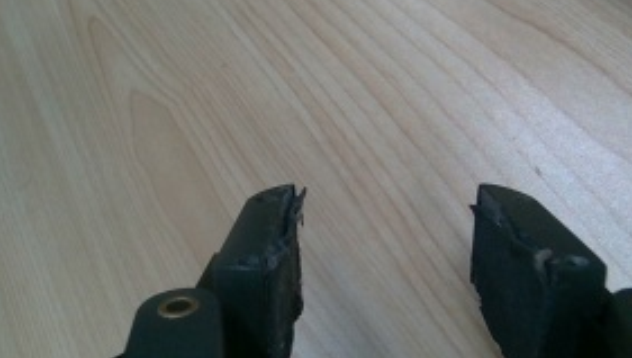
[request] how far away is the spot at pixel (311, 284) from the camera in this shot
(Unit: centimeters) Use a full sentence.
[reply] Measured from the camera, the spot at pixel (311, 284) is 15 cm away.
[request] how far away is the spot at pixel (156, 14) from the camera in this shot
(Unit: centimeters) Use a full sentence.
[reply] Measured from the camera, the spot at pixel (156, 14) is 23 cm away.
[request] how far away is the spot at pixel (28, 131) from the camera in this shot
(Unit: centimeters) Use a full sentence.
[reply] Measured from the camera, the spot at pixel (28, 131) is 24 cm away.
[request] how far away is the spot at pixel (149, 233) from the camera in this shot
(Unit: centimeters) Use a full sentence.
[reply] Measured from the camera, the spot at pixel (149, 233) is 19 cm away.
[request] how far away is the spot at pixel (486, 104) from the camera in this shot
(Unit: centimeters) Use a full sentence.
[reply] Measured from the camera, the spot at pixel (486, 104) is 15 cm away.
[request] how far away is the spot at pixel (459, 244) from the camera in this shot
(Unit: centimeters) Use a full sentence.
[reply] Measured from the camera, the spot at pixel (459, 244) is 14 cm away.
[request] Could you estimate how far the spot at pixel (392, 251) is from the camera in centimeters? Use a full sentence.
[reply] Looking through the camera, the spot at pixel (392, 251) is about 14 cm away.
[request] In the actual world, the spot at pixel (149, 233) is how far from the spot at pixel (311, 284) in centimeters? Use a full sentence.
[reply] From the spot at pixel (149, 233) to the spot at pixel (311, 284) it is 7 cm.
